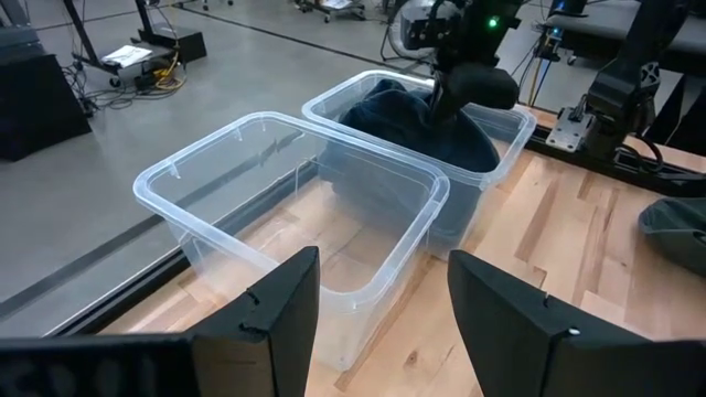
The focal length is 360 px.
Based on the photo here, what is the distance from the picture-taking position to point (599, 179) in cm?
59.7

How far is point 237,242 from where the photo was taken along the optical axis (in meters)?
0.28

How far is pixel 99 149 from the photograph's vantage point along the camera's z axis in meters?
2.12

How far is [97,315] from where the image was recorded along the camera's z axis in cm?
36.2

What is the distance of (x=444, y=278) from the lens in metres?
0.43

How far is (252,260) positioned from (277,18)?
15.360 feet

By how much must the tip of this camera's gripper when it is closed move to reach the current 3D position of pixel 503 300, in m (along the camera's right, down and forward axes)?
(0.021, 0.002, -0.035)

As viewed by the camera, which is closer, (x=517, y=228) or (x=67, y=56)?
(x=517, y=228)

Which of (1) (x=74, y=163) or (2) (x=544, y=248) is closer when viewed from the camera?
(2) (x=544, y=248)

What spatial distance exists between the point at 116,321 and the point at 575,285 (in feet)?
1.72

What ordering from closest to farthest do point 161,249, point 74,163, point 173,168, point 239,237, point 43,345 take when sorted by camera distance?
point 43,345
point 173,168
point 239,237
point 161,249
point 74,163

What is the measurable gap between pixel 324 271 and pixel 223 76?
297.7 cm

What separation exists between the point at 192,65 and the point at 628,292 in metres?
3.48

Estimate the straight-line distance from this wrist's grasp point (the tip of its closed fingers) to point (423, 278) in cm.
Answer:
34.1

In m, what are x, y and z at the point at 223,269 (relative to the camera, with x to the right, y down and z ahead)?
(-0.130, 0.067, 0.349)

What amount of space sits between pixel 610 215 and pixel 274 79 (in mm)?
2825

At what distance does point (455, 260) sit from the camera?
0.10 m

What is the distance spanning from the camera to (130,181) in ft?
6.20

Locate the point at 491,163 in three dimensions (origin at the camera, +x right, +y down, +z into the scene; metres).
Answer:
(0.171, -0.048, 0.450)

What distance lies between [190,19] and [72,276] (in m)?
3.78

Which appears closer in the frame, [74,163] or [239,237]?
[239,237]

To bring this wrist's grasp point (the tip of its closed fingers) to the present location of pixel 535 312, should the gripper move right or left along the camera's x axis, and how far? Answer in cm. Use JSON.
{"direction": "right", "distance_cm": 2.4}

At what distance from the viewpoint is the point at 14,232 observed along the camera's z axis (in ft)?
5.24

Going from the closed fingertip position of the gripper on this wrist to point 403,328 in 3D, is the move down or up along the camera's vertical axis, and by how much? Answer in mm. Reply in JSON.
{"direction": "down", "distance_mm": 117}

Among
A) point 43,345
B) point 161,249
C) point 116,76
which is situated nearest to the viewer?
point 43,345

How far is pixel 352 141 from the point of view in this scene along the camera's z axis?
1.284ft

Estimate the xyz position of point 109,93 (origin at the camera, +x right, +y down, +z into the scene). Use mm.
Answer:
(-1851, -815, 2655)
